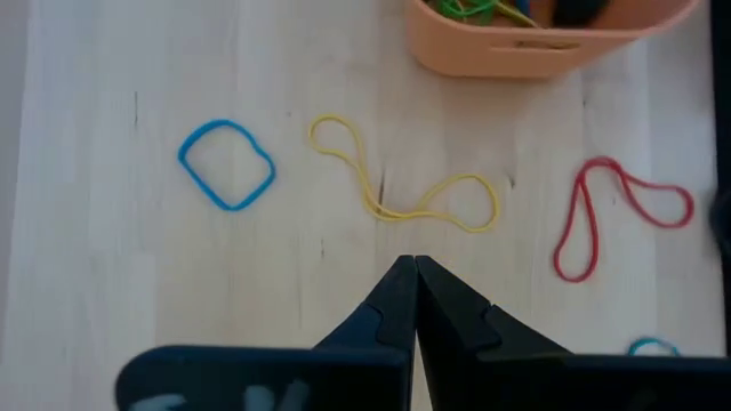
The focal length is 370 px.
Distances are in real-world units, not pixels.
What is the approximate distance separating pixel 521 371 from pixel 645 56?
0.988 ft

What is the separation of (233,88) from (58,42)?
121 millimetres

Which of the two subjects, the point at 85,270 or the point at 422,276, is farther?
the point at 85,270

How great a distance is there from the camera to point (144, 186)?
9.38 inches

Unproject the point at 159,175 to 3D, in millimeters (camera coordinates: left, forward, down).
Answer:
(136, 239, -23)

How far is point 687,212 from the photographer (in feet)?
0.806

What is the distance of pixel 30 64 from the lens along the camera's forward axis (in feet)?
0.796

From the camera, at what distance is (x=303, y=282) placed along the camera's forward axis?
23.6 centimetres

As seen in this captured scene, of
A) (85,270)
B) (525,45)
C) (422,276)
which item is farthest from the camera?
(85,270)

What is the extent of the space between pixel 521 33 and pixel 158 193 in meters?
0.229

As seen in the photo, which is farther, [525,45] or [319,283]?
[319,283]

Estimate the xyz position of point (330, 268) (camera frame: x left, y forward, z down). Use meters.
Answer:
(0.024, 0.237, 0.038)

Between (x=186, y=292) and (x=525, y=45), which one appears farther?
(x=186, y=292)

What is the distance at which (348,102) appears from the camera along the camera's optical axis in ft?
0.806

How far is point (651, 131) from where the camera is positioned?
0.818 ft

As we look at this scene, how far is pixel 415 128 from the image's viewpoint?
24.5 cm

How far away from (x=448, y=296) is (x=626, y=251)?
0.226 m

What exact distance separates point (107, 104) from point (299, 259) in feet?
0.537

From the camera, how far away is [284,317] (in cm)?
23.4

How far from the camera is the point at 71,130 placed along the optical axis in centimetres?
24.0

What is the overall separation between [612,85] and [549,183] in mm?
83

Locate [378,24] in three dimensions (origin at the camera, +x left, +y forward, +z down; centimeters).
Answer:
(-0.7, 25.0, -12.6)

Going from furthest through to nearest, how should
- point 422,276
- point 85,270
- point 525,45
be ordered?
point 85,270
point 525,45
point 422,276
